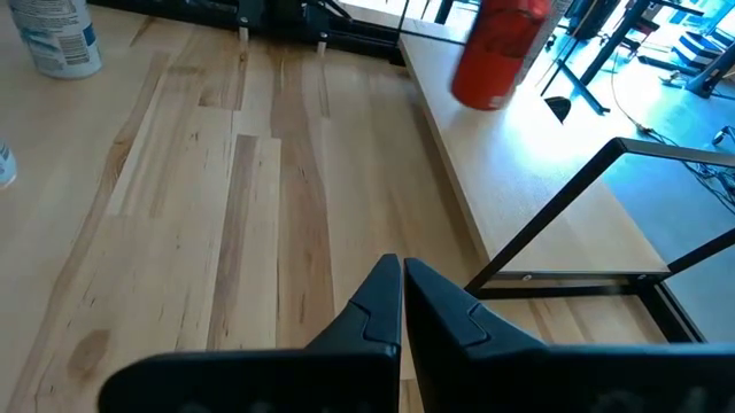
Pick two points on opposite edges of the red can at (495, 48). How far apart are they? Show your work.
True span ≈ 5.6 cm
Edges: (469, 38), (522, 59)
Apparent span = sqrt((522 - 469)^2 + (59 - 38)^2) = 57 px
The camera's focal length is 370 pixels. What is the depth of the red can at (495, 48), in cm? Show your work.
Distance from the camera = focal length * true span / apparent span = 370 * 5.6 / 57 = 36.4 cm
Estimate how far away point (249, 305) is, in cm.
27.0
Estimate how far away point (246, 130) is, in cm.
39.0
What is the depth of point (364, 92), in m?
0.501
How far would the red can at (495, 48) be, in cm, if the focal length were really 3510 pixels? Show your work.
Distance from the camera = focal length * true span / apparent span = 3510 * 5.6 / 57 = 344.8 cm
